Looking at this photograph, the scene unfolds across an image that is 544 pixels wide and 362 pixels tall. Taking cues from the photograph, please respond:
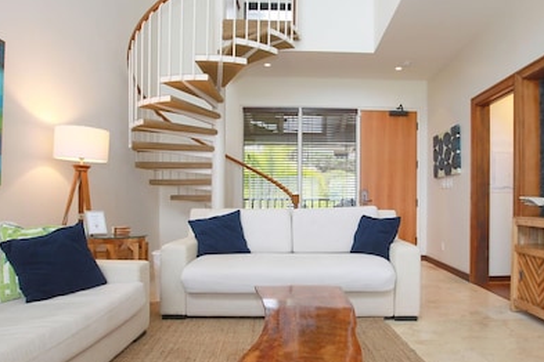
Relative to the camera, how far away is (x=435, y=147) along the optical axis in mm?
5130

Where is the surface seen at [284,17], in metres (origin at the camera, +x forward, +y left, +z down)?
(4.56, -0.19, -1.92)

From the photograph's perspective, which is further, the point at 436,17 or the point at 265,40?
the point at 265,40

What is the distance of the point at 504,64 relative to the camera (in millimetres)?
3372

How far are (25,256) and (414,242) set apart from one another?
491 cm

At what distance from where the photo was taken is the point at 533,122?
3.06 m

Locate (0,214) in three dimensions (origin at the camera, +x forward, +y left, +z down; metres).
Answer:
(2.66, 1.73, 0.23)

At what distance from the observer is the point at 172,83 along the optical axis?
13.0ft

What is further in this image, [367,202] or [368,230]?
[367,202]

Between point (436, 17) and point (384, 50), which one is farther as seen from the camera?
point (384, 50)

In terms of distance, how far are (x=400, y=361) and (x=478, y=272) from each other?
2.41m

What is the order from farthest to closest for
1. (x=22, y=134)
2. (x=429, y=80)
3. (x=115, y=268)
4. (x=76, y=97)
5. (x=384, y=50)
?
(x=429, y=80)
(x=384, y=50)
(x=76, y=97)
(x=22, y=134)
(x=115, y=268)

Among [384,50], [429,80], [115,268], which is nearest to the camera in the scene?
[115,268]

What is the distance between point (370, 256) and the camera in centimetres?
289

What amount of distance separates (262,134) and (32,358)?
15.5 ft

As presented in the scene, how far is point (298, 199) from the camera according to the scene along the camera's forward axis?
5.40 metres

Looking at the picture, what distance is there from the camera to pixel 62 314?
67.0 inches

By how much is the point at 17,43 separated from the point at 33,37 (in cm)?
19

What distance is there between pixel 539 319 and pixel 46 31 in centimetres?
435

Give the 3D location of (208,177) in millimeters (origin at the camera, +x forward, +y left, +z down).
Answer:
(4730, 737, -27)

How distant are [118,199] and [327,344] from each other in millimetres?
3446

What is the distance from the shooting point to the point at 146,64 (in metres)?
4.65

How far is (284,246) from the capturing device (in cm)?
327
